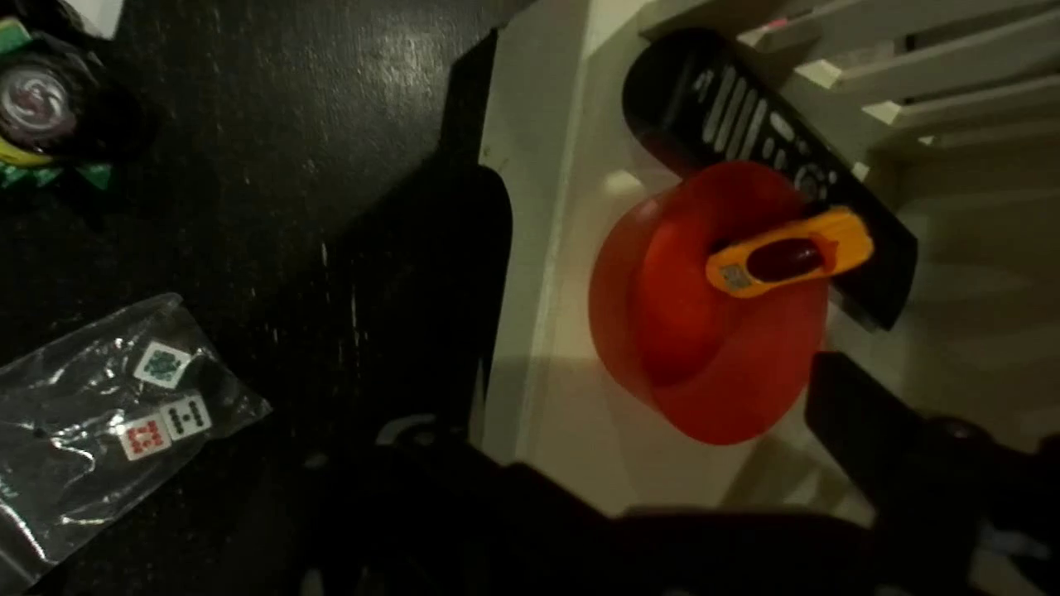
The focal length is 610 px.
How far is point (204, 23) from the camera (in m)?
0.257
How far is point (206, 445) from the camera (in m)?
0.269
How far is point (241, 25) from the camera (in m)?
0.264
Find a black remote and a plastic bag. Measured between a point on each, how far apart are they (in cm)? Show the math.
Black remote: pixel (779, 150), depth ≈ 28.4 cm
Plastic bag: pixel (166, 398), depth ≈ 24.9 cm
Gap in the image plane ≈ 28.7 cm
Depth gap = 28.4 - 24.9 = 3.5 cm
Straight-line distance = sqrt(gap in the image plane^2 + depth gap^2) = sqrt(28.7^2 + 3.5^2) = 28.9 cm
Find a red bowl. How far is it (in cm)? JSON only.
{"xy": [713, 372], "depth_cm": 30.0}
